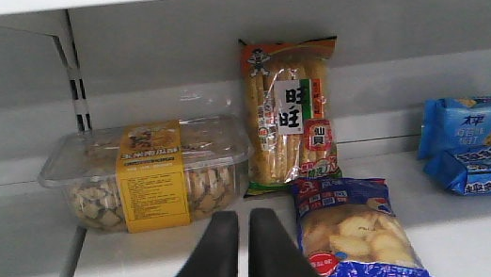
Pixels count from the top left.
In this picture, the snack bag located at [352, 239] is left of the gripper or right?
(a) left
(b) right
Answer:
(b)
Give me the range from the camera to the snack bag located at [352, 239].
(a) 64.6 cm
(b) 93.8 cm
(c) 44.5 cm
(d) 30.7 cm
Answer:
(c)
In gripper-forward terms, how far away is the yellow label from the tips?
(a) 35.6 cm
(b) 70.5 cm
(c) 139.7 cm
Answer:
(a)
